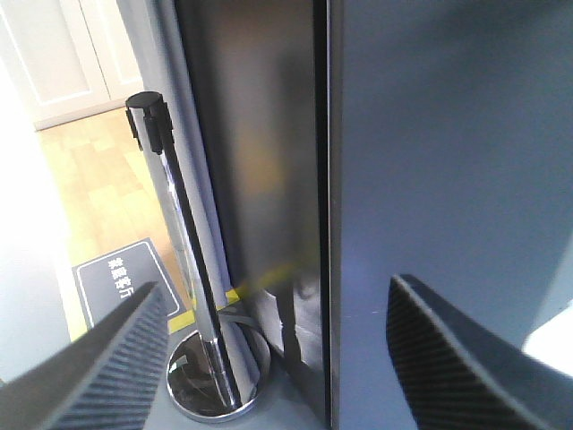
Of the surface at (194,116) and the surface at (425,300), the camera is closer to the surface at (425,300).
Of the two, the surface at (183,141) and the surface at (36,74), the farther is the surface at (36,74).
The segment joining the surface at (194,116) and the surface at (87,285) has a length of 91 cm.
Of the surface at (450,190) and the surface at (87,285), nearest the camera position is the surface at (450,190).
The depth of the surface at (49,335) is 148 cm.
The surface at (36,74) and the surface at (450,190) are 259 cm apart.
The real-world distance between the surface at (183,141) and the surface at (49,335) is approximately 89 cm.
